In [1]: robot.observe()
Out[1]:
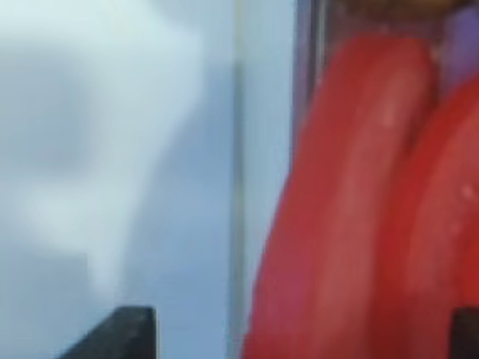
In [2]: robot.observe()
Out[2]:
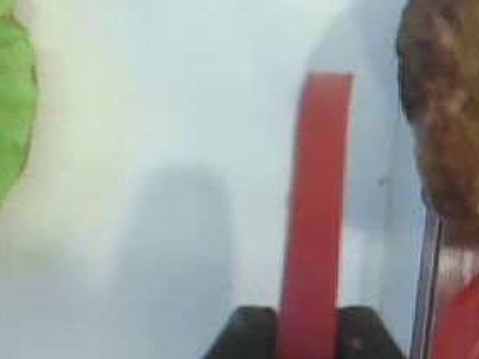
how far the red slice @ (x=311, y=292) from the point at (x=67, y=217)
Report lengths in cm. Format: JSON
{"result_cm": 18.2}
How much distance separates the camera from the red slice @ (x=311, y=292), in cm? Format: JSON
{"result_cm": 10.4}
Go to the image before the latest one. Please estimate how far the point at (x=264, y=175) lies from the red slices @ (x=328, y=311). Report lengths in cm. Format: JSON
{"result_cm": 6.7}
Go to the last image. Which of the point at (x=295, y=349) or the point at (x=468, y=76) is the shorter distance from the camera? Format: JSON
{"result": "point at (x=295, y=349)"}
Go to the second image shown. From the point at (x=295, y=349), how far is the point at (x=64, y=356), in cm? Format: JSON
{"result_cm": 19.0}
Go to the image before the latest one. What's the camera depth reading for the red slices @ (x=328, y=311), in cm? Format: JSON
{"result_cm": 10.2}
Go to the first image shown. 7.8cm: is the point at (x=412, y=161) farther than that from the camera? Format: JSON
{"result": true}
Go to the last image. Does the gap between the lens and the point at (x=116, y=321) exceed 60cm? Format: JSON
{"result": false}
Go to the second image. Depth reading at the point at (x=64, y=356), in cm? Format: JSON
{"result_cm": 27.8}
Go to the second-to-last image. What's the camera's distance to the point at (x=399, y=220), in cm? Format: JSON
{"result_cm": 12.2}
